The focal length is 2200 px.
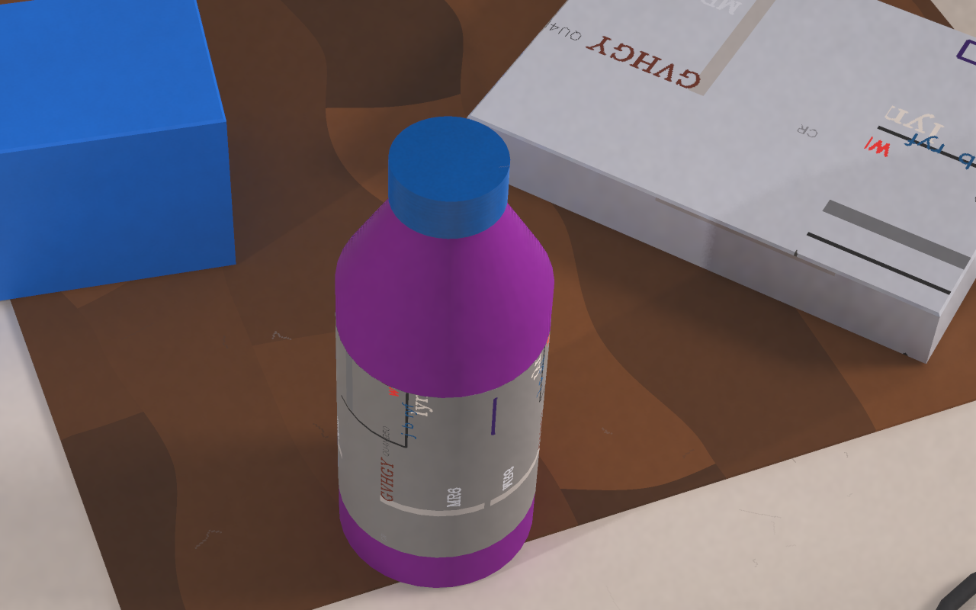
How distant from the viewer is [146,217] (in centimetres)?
68.3

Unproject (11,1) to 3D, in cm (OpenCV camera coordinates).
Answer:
(-17.1, -10.9, 79.1)

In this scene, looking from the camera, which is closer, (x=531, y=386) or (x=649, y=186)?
(x=531, y=386)

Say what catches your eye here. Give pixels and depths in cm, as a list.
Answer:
- bottle (441, 363): 55.5 cm

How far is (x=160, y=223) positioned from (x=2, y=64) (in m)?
0.07

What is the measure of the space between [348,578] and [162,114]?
0.494 feet

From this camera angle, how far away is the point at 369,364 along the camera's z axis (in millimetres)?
567

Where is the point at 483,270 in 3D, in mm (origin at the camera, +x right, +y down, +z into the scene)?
(-1, -9, 549)

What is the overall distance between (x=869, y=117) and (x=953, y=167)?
1.32 inches

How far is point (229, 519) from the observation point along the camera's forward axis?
642 mm

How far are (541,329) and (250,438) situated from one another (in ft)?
0.43

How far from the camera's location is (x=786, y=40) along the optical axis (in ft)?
2.48

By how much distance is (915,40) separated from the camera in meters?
0.76

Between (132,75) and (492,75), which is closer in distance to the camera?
(132,75)

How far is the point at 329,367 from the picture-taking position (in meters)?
0.68

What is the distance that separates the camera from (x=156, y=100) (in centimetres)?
66.6

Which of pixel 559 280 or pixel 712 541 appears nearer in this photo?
pixel 712 541

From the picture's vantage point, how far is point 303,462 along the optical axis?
0.66 meters
